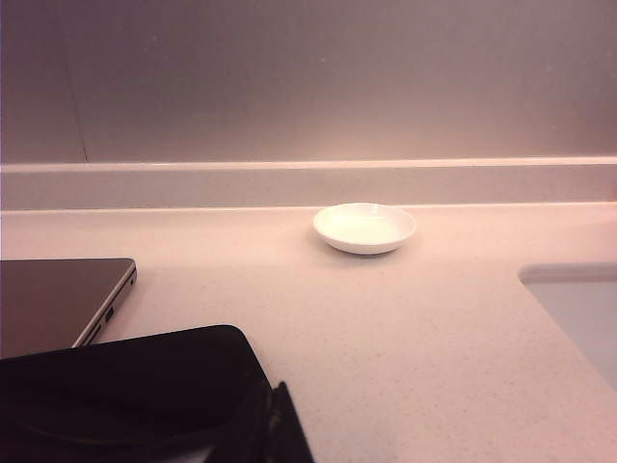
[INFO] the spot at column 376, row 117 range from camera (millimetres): 502
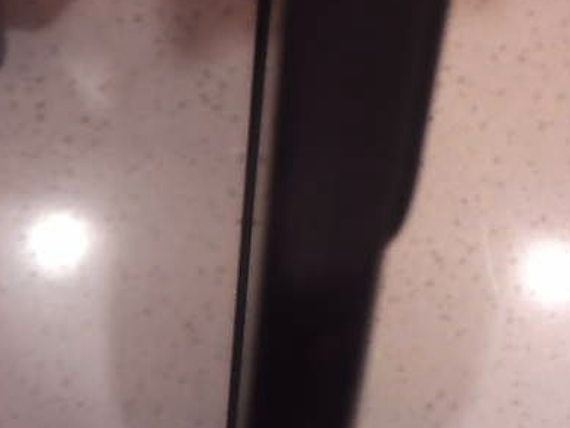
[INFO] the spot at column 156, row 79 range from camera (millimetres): 130
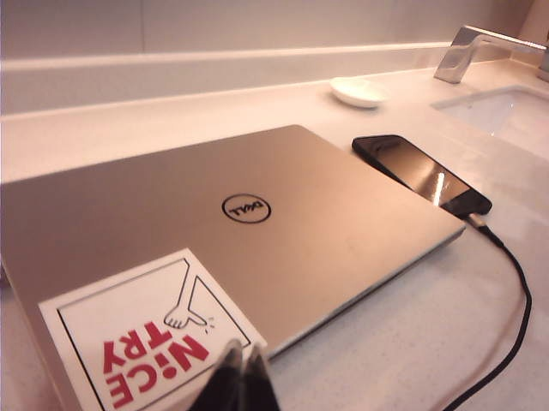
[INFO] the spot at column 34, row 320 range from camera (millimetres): 206
